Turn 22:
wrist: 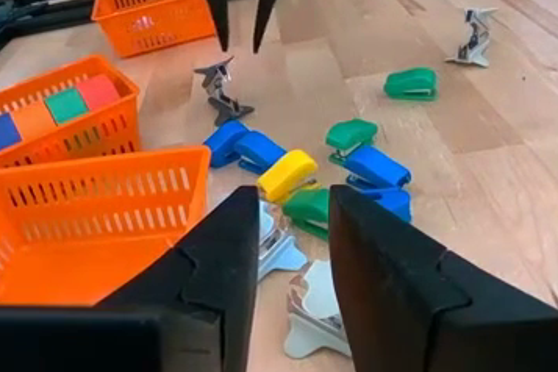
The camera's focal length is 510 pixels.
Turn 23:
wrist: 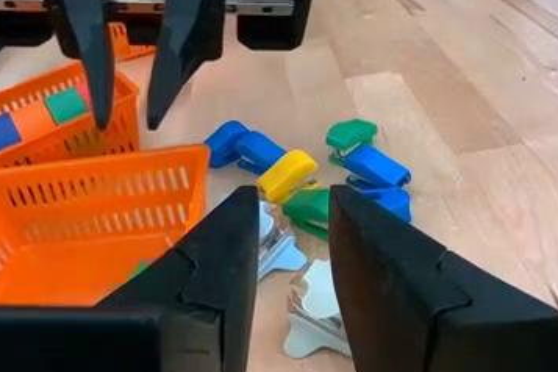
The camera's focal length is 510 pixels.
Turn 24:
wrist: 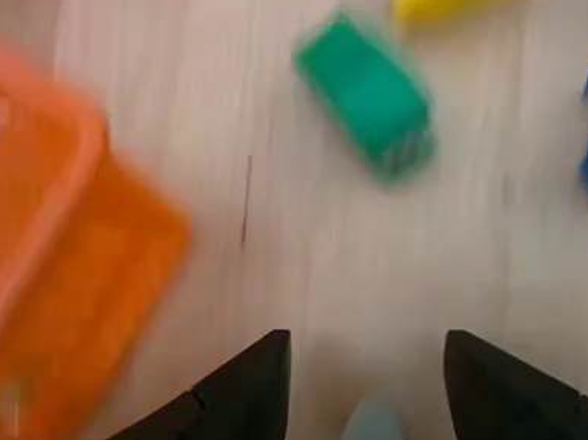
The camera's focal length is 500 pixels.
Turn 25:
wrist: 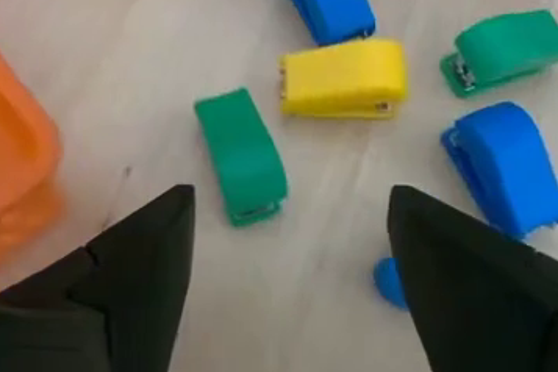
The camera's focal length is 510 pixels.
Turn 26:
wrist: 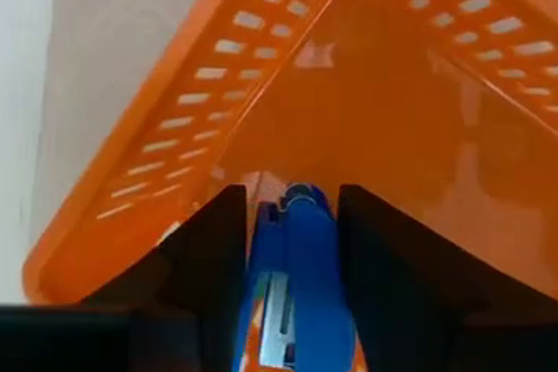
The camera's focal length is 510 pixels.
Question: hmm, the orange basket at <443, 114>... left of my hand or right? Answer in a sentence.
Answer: That's right.

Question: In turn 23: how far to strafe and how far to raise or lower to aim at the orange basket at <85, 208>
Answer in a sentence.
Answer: Go 11.1 cm to the left and 10.7 cm down.

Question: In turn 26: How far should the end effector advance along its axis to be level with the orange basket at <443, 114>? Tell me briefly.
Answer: Roughly 3.7 cm ahead of the tips.

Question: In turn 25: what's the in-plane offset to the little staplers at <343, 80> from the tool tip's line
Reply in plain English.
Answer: Needs 2.0 cm to the right and 1.4 cm up to point at the little staplers at <343, 80>.

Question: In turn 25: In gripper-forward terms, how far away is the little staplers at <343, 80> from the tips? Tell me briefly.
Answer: 5.4 cm more.

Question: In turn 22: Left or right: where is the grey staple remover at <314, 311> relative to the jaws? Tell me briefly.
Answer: Hmm, right.

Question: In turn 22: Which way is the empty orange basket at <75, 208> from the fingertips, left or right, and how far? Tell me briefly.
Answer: 11.6 cm to the left, more or less.

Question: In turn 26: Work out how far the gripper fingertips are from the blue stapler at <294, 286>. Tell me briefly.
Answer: roughly 2.0 cm

